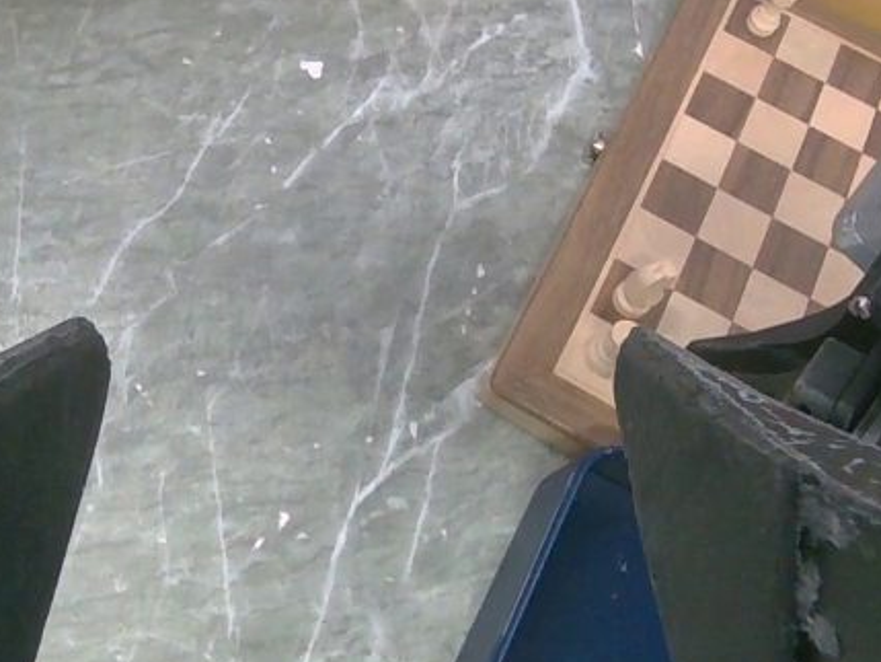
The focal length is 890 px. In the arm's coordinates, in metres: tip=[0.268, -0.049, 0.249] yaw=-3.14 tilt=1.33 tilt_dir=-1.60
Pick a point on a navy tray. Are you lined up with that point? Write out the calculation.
Navy tray: pixel (561, 658)
Spot straight below the gripper: (297, 523)
Error right in the picture ≈ 0.110 m
Error up in the picture ≈ -0.050 m
Picture right, in the arm's axes = (cos(yaw), sin(yaw)) = (cos(-3.14), sin(-3.14)) = (-1.000, -0.002)
Picture up, in the arm's axes = (-sin(yaw), cos(yaw)) = (0.002, -1.000)
Move = error right * picture right + error up * picture up = 0.110 * (-1.000, -0.002) + (-0.050) * (0.002, -1.000) = (-0.110, 0.050) m
Goal = tip + move = (0.268, -0.049) + (-0.110, 0.050) = (0.158, 0.001) m
Length of the move = sqrt((-0.110)^2 + 0.050^2) = 0.121 m
Lined up (within 0.02 m)? 0.121 >= 0.02, so no
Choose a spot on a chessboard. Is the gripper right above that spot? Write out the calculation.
Chessboard: pixel (762, 120)
Spot straight below the gripper: (297, 523)
Error right in the picture ≈ 0.223 m
Error up in the picture ≈ 0.200 m
Picture right, in the arm's axes = (cos(yaw), sin(yaw)) = (cos(-3.14), sin(-3.14)) = (-1.000, -0.002)
Picture up, in the arm's axes = (-sin(yaw), cos(yaw)) = (0.002, -1.000)
Move = error right * picture right + error up * picture up = 0.223 * (-1.000, -0.002) + 0.200 * (0.002, -1.000) = (-0.223, -0.200) m
Goal = tip + move = (0.268, -0.049) + (-0.223, -0.200) = (0.045, -0.249) m
Length of the move = sqrt((-0.223)^2 + (-0.200)^2) = 0.300 m
Lined up (within 0.02 m)? 0.300 >= 0.02, so no
